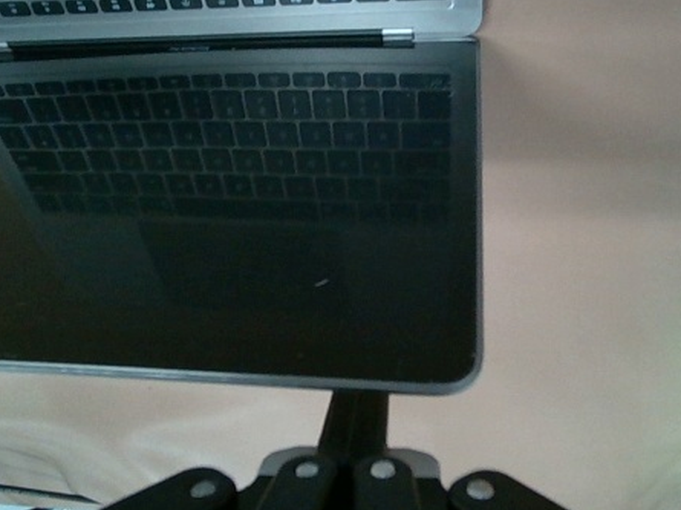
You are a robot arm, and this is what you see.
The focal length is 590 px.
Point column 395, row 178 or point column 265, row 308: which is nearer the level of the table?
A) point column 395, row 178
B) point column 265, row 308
A
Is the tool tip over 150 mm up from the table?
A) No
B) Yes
B
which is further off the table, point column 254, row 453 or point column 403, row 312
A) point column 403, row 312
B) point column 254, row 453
A
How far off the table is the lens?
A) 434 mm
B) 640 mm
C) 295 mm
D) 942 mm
C
